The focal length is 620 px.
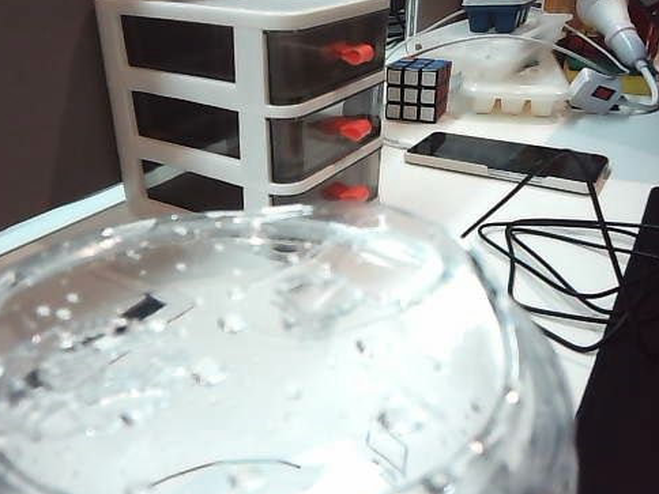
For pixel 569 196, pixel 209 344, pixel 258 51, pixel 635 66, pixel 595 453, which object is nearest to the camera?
pixel 595 453

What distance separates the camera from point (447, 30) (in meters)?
0.744

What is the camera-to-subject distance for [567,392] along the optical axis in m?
0.297

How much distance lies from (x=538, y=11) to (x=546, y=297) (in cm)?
58.3

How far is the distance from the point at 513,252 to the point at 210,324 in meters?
0.215

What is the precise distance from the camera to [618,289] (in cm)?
37.2

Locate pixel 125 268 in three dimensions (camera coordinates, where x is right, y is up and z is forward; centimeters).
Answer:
(-11.1, -1.2, 33.3)

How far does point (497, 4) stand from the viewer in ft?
2.305

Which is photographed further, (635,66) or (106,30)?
(635,66)

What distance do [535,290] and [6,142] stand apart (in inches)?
13.39

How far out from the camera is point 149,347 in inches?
11.54

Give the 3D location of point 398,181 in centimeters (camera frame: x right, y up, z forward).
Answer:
(5.9, 5.6, 53.3)

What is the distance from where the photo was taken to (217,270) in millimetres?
340

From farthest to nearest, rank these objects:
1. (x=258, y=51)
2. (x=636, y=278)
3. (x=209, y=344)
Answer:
(x=636, y=278)
(x=258, y=51)
(x=209, y=344)

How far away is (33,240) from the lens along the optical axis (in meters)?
0.434

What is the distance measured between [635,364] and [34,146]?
37.4 centimetres

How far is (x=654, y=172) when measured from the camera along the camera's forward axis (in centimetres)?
54.2

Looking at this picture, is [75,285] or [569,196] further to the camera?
[569,196]

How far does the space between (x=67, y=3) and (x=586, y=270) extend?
14.61 inches

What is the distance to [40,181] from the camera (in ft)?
1.347

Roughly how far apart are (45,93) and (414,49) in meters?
0.452

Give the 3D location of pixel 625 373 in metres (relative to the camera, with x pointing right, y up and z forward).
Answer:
(0.140, -0.060, 0.303)

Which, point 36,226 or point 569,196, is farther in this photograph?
point 569,196
